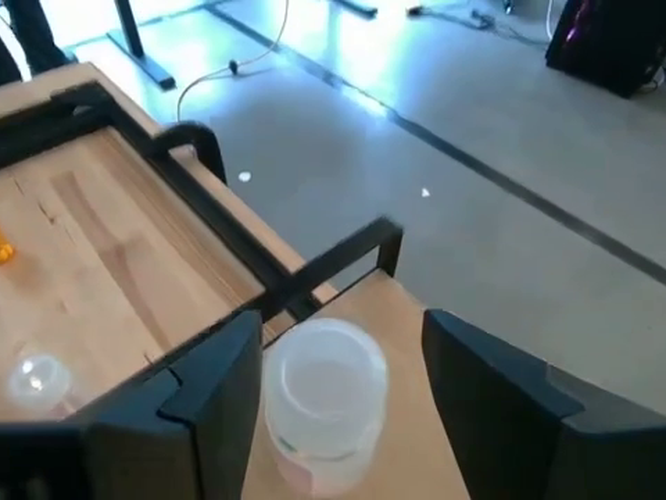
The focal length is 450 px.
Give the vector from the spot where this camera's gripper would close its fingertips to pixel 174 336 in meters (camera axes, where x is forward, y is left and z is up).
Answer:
(0.235, 0.129, -0.049)

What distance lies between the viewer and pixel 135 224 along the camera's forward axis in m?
0.42

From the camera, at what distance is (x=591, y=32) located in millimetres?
2172

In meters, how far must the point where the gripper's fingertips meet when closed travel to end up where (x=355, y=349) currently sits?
0.07

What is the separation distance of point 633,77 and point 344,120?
4.511 feet

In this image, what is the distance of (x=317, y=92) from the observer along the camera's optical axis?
2198 millimetres

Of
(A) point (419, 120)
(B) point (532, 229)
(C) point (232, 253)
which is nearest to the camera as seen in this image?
(C) point (232, 253)

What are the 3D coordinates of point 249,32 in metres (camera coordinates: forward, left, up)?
(2.606, 0.495, 1.275)

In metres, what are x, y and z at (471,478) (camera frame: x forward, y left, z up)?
(0.085, -0.026, -0.043)

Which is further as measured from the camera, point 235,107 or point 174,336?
point 235,107

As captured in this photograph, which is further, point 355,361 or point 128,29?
point 128,29

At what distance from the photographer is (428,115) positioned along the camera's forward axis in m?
2.08

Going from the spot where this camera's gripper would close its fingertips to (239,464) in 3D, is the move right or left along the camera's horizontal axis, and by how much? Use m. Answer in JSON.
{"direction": "left", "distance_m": 0.021}

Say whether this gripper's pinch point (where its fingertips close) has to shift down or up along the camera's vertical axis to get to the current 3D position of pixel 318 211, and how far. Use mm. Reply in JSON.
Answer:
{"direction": "up", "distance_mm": 159}

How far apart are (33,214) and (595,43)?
8.282 ft

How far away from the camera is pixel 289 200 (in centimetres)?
169.7

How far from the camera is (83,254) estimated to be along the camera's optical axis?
39.4cm

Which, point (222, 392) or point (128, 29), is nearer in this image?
point (222, 392)

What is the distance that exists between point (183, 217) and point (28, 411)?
0.21m

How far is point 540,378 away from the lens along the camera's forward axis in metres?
0.07

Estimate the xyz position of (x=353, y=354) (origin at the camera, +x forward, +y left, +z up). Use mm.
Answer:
(169, -7, -39)

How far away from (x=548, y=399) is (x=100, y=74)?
66.6 centimetres

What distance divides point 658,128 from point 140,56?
2532 mm

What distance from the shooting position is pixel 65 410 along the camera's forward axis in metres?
0.30

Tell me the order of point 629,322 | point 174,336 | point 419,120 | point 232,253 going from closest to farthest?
point 174,336 → point 232,253 → point 629,322 → point 419,120

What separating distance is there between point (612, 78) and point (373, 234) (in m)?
2.56

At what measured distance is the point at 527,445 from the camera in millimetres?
67
